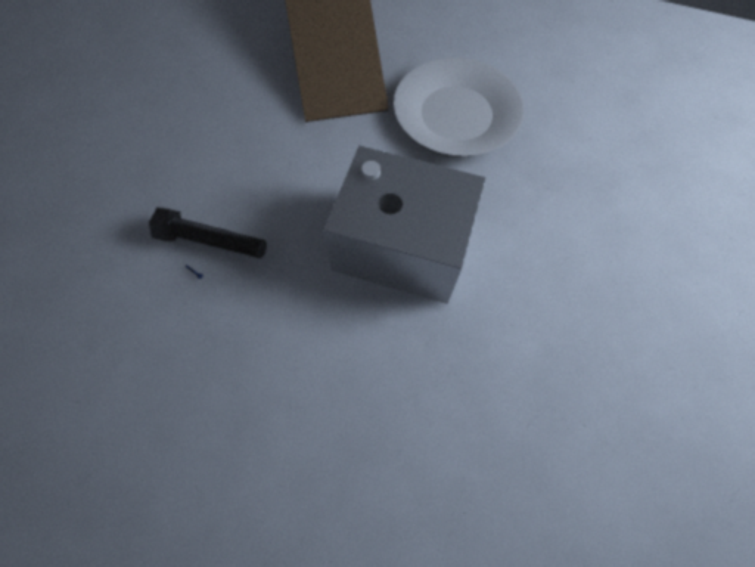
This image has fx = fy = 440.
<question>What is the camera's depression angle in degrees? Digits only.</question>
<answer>66</answer>
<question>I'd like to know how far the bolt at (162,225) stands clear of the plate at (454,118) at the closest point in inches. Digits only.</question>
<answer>7.7</answer>
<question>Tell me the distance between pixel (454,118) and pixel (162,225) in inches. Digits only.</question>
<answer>13.3</answer>
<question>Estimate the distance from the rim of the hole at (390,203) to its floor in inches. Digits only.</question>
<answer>0.8</answer>
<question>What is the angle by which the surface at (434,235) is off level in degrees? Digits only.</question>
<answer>0</answer>
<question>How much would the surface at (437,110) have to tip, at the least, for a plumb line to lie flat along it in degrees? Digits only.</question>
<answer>90</answer>
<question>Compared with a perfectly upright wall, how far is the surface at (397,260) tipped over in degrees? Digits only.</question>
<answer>0</answer>
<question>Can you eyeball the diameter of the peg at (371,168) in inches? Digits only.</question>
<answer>0.6</answer>
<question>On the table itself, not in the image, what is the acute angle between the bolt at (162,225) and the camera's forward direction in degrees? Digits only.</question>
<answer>75</answer>
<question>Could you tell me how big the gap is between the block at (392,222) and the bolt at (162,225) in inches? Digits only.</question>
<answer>2.7</answer>
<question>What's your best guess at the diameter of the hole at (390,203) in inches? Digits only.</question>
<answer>0.9</answer>
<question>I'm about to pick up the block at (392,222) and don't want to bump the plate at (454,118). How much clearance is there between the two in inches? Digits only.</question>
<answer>2.6</answer>
